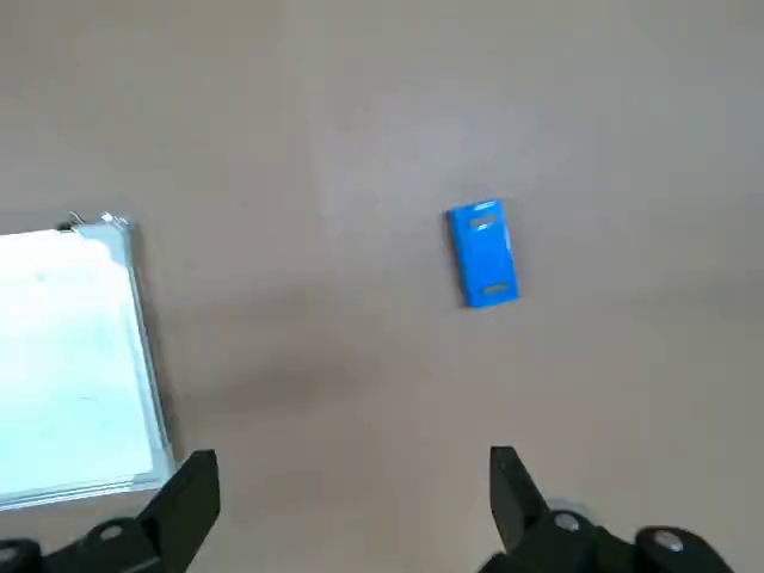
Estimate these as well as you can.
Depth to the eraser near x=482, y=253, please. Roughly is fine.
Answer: 482 millimeters
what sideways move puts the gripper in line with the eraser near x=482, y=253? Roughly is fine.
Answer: right by 111 millimeters
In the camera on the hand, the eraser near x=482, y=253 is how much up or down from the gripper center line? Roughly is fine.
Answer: up by 53 millimeters
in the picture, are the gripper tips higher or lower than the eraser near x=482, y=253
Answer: lower
